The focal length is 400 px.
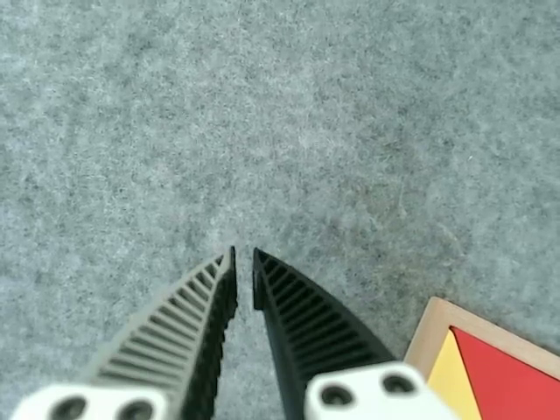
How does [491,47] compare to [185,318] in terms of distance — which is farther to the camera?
[491,47]

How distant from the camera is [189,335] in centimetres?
9.4

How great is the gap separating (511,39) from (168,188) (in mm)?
184

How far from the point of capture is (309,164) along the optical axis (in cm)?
18.5

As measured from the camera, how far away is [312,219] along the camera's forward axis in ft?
0.599

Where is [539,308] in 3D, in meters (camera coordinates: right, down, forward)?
(0.129, 0.049, 0.193)

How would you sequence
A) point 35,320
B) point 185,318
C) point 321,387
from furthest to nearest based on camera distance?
point 35,320
point 185,318
point 321,387

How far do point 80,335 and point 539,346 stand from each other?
210 millimetres

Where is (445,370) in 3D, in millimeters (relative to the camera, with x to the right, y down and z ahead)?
(76, 72, 177)

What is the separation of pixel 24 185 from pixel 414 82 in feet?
0.600

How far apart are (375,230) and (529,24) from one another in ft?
0.438

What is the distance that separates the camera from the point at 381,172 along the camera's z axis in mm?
190

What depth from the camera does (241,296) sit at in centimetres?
17.4

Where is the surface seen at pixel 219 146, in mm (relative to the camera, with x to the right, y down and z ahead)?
(-25, -27, 179)

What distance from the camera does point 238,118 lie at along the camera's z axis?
0.182 meters

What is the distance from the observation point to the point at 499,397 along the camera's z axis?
17.9cm

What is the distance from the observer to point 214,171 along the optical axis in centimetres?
17.8

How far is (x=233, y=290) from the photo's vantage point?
130 mm

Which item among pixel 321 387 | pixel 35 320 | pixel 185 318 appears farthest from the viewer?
pixel 35 320

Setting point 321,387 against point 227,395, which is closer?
point 321,387

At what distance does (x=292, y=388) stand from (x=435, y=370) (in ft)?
0.395

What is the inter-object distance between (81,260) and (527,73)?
22.9 centimetres

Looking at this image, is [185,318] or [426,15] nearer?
[185,318]
